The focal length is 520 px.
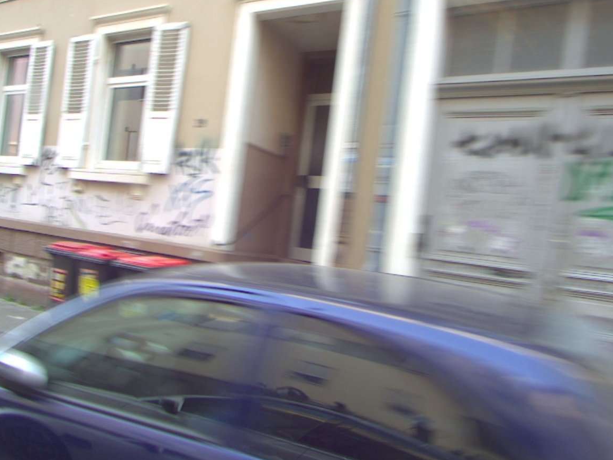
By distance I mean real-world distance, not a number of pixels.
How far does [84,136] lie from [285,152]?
287 cm

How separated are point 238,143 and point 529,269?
327 centimetres

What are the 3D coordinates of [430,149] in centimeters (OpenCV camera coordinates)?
(116, -73, 512)

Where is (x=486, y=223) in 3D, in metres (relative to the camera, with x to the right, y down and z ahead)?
(1.60, -0.05, 4.85)

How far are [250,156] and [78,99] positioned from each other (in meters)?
2.91

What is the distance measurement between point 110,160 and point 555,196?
5794mm

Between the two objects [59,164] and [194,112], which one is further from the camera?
[59,164]

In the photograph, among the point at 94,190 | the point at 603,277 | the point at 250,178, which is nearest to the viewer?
the point at 603,277

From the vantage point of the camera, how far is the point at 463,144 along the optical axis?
16.4 feet

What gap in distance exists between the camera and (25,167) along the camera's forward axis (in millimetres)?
7773

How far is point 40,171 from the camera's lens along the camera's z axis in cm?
766

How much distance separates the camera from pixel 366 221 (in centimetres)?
515

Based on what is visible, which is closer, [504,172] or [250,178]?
[504,172]

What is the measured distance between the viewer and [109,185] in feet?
22.7

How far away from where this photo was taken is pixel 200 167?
20.2 ft

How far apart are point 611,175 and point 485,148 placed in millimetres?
995

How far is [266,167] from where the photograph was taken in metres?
6.55

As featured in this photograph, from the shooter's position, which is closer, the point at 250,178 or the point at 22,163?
the point at 250,178

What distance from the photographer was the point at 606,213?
175 inches

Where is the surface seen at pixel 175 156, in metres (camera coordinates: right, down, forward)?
(-1.63, -0.87, 6.39)

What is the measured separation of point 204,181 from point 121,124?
2444 mm

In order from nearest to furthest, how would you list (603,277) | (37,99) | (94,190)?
(603,277) < (94,190) < (37,99)

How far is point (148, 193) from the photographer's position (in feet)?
21.5
